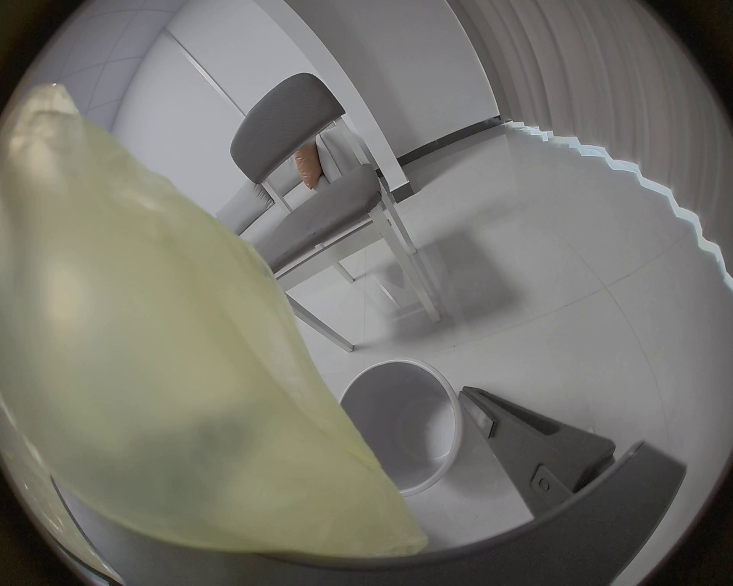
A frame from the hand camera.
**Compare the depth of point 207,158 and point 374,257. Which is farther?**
Between point 207,158 and point 374,257, the greater distance from the camera belongs to point 207,158.

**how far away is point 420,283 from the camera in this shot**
The picture puts point 420,283 at a depth of 18.9 inches.

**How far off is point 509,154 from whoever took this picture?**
The z-distance from the camera to point 509,154 is 36.0 inches.

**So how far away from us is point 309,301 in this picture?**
From the viewpoint of this photo, point 309,301 is 42.9 inches away.

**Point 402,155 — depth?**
Relative to the camera, point 402,155 sits at a depth of 62.2 inches.

